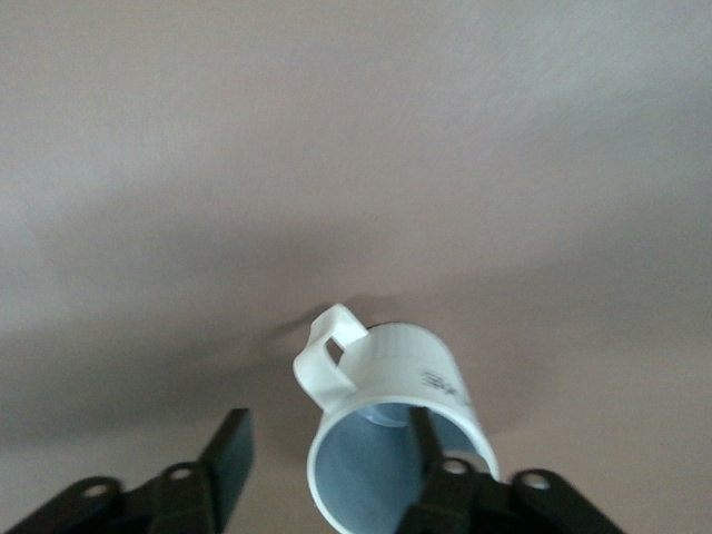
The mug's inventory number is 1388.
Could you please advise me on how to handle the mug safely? Please grip the mug gently but firmly by its handle or wall, as it could break if squeezed too hard or dropped.
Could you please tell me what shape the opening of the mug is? The opening of the mug is round.
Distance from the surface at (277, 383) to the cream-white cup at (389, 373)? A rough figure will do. around 12 centimetres
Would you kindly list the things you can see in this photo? I can see a white mug with dark markings, two black gripper fingers, and a plain pale surface.
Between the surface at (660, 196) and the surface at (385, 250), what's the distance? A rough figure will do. around 16 centimetres
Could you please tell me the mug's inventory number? The mug's inventory number is 1388.
